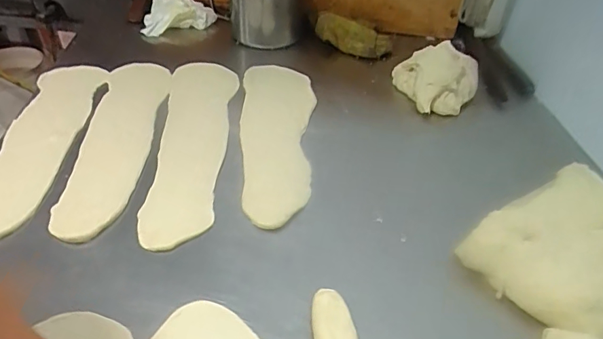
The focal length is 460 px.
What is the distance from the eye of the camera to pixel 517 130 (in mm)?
664

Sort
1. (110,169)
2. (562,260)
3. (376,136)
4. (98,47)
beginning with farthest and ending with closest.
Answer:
1. (98,47)
2. (376,136)
3. (110,169)
4. (562,260)

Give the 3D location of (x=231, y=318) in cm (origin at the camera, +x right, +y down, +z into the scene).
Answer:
(-6.5, 13.7, 42.5)

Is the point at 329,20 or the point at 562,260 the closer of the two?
the point at 562,260

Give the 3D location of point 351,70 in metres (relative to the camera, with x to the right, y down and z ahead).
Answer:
(0.090, -0.178, 0.831)

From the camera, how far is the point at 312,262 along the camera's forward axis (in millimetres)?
476

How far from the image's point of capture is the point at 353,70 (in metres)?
0.833

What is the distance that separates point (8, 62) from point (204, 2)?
106.5 centimetres

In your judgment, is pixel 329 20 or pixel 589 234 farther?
pixel 329 20

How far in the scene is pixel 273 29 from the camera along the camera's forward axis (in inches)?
33.52

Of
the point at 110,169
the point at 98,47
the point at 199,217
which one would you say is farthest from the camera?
the point at 98,47

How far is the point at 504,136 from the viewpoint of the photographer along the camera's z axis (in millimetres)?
673

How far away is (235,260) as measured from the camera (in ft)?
1.576

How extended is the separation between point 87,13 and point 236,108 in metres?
0.720

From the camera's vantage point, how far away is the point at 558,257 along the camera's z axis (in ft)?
1.425

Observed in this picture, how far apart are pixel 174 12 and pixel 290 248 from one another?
1.856ft

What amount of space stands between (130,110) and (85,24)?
0.640 meters

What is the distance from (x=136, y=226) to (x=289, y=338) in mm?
215

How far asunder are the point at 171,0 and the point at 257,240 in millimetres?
565

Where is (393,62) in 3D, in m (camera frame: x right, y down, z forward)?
(0.173, -0.202, 0.871)

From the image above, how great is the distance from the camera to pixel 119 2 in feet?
3.616

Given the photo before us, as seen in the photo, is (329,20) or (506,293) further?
(329,20)

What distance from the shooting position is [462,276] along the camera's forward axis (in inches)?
18.58
